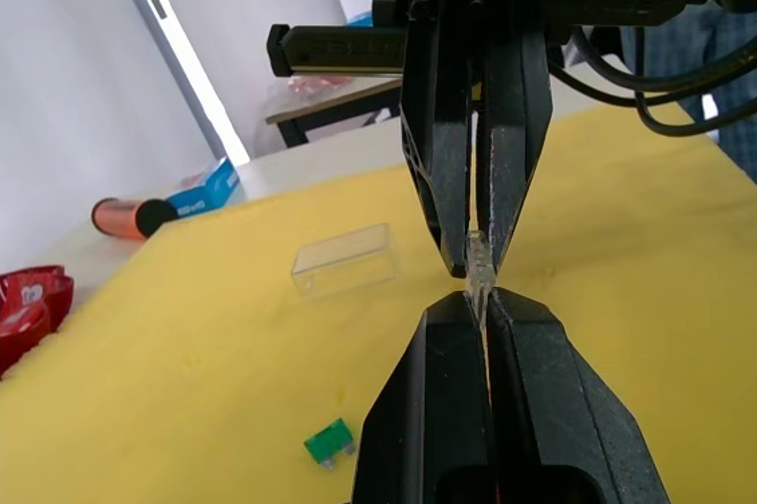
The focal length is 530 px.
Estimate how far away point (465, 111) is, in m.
0.117
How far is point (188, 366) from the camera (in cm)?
31.5
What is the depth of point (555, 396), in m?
0.066
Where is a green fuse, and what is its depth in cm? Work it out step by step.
Pixel: (330, 445)
Opposite edges: (311, 458), (350, 432)
Size in pixels = sqrt((350 - 311)**2 + (458 - 432)**2) = 47 px
True size ~ 1.9 cm
Depth = focal length * true size / size in pixels = 530 * 1.9 / 47 = 21.4 cm
